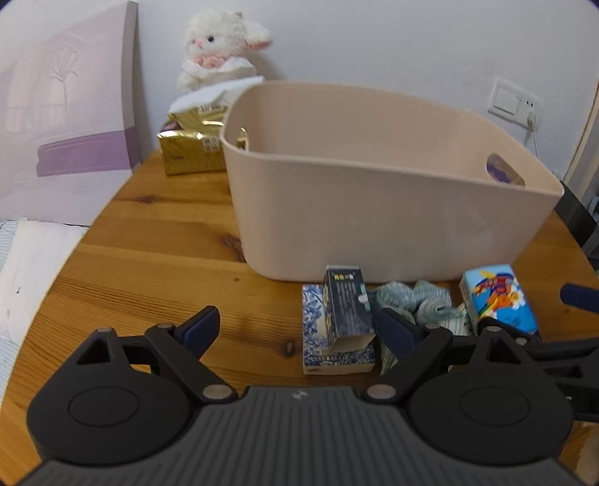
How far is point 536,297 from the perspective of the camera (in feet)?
0.76

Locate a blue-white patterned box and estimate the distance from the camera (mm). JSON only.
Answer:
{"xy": [315, 337], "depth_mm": 177}

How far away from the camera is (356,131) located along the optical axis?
32.5 cm

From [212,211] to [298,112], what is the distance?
15.3cm

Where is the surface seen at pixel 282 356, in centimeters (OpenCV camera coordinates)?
(-1.3, 8.1, 18.7)

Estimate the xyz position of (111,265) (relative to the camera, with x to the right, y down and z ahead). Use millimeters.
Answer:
(-188, 22, 232)

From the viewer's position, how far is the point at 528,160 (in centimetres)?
21.8

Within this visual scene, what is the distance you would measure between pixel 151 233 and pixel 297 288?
16.8 centimetres

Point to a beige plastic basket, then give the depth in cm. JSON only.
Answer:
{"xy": [374, 209], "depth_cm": 16.1}

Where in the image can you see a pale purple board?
(64, 131)

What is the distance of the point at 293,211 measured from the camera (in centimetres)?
16.4

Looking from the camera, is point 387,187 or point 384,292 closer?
point 387,187

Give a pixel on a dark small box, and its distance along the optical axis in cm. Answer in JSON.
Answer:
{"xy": [346, 305], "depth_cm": 16.6}

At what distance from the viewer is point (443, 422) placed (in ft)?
0.15

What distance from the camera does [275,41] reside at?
446 millimetres

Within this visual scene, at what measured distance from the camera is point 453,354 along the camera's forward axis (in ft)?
0.28

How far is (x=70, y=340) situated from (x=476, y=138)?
19.81 inches

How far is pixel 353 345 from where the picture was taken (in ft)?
0.53

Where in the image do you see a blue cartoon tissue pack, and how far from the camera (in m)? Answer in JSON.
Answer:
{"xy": [498, 295], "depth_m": 0.172}

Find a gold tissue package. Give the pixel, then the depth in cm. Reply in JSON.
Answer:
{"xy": [191, 146], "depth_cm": 32.1}

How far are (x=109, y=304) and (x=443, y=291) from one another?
0.934ft

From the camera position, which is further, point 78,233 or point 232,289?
point 78,233
